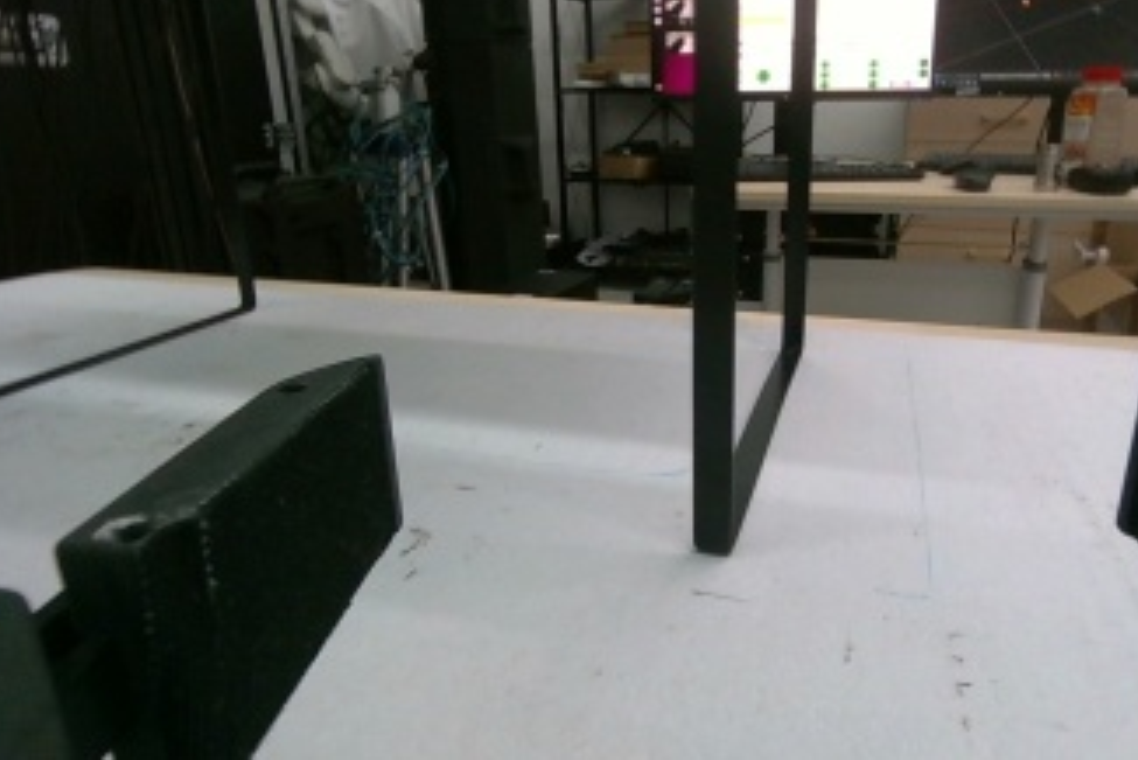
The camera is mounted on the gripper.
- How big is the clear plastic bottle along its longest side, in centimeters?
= 17.3
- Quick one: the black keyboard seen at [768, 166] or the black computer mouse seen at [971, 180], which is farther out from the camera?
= black keyboard
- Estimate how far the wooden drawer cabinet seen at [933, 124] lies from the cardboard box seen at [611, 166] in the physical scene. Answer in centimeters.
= 133.3
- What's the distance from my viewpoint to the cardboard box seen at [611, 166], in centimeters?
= 313.4
